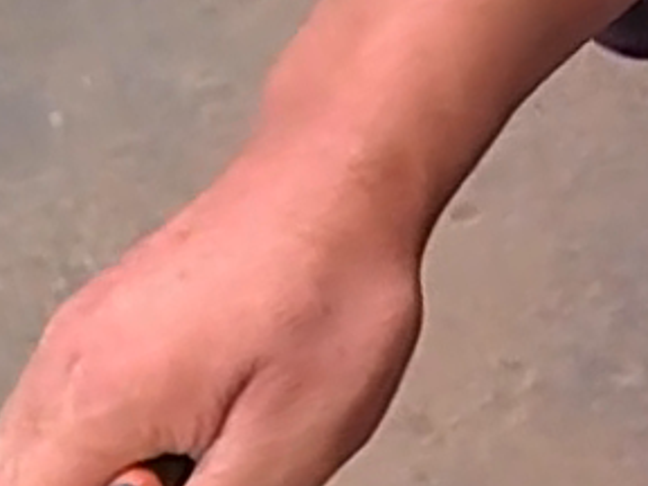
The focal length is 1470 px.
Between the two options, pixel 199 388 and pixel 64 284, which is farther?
pixel 64 284

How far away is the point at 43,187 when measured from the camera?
29.27 inches

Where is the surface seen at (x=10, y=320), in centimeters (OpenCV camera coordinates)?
(-15.1, 3.7, 70.6)

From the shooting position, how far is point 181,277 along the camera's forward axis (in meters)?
0.343

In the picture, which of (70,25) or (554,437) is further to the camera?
(70,25)

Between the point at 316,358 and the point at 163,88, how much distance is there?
44.8 centimetres

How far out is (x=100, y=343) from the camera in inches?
13.38

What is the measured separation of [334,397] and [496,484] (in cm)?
35.5

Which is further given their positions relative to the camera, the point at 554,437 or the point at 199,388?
the point at 554,437

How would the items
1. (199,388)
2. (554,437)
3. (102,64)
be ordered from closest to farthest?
(199,388), (554,437), (102,64)

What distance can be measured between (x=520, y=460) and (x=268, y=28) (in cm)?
26.5

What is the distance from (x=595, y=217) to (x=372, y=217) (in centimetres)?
39.8

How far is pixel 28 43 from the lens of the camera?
2.562 feet

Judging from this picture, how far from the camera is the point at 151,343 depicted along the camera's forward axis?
13.15 inches

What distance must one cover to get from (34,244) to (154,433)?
1.335ft

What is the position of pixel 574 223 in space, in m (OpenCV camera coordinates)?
(0.124, -0.009, 0.736)

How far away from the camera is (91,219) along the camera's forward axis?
72.8 centimetres

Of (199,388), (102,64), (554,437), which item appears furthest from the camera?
(102,64)

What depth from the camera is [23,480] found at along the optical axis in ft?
1.092

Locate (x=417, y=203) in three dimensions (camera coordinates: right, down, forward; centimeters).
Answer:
(2.3, -1.0, 36.6)

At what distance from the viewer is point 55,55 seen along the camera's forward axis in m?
0.777

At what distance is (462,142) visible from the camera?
37.2 cm
